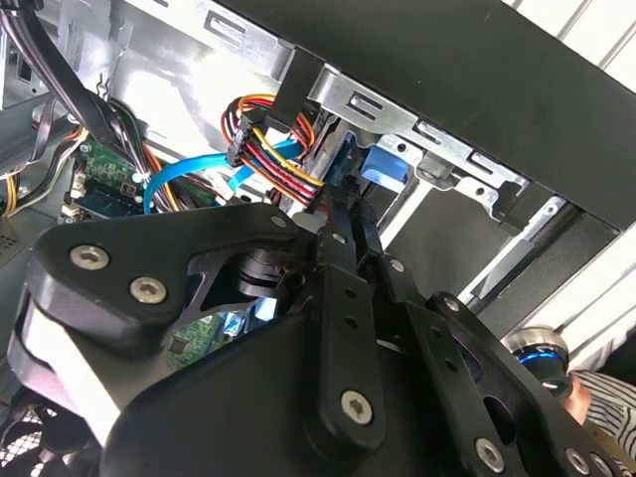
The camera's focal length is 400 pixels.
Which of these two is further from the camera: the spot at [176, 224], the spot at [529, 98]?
the spot at [529, 98]
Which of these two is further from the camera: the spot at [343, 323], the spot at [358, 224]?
the spot at [358, 224]
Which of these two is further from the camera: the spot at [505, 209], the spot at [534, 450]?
the spot at [505, 209]
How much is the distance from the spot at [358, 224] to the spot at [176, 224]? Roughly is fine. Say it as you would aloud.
seven centimetres
